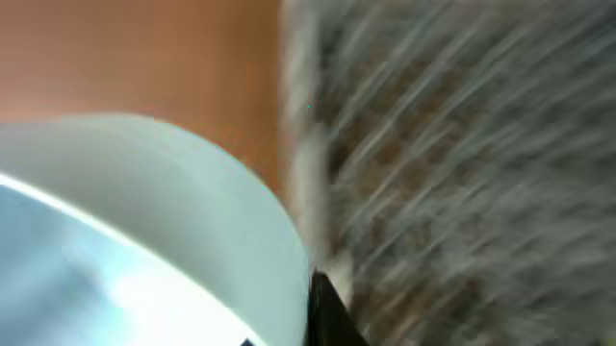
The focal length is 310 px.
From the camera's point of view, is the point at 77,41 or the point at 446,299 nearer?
the point at 446,299

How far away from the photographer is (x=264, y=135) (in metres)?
0.335

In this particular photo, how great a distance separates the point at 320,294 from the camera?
0.248 feet

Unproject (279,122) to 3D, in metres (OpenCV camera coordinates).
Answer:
(-0.027, -0.054, 0.339)

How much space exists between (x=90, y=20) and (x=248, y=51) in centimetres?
17.8

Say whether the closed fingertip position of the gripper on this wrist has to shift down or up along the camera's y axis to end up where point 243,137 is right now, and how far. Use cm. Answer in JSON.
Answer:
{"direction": "up", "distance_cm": 7.1}

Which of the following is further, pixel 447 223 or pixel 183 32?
pixel 183 32

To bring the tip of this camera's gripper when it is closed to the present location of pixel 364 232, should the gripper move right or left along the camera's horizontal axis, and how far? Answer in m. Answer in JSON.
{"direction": "right", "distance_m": 0.060}

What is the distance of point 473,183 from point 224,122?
269mm

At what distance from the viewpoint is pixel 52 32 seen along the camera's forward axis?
338 mm

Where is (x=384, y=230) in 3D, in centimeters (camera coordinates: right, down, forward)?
(8.0, 5.9, 31.5)

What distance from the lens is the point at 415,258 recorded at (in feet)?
1.025

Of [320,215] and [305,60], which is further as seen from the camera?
[305,60]

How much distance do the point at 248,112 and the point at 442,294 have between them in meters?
0.273

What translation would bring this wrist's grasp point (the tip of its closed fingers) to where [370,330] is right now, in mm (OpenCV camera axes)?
(63, 116, 202)

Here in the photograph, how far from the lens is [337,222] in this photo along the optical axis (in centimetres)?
31.4

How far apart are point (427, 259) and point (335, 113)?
17.7 centimetres

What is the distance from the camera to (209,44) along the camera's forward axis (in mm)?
352

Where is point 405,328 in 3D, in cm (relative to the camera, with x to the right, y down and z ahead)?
(9.8, 15.2, 30.3)

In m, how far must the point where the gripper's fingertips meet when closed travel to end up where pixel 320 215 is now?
0.220

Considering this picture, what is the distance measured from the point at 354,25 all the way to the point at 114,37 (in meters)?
0.269

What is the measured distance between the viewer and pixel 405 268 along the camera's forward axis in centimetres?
31.0

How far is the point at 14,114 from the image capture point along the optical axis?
1.032 feet

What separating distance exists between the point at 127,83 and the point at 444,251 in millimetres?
376

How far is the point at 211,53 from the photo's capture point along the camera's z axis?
350mm
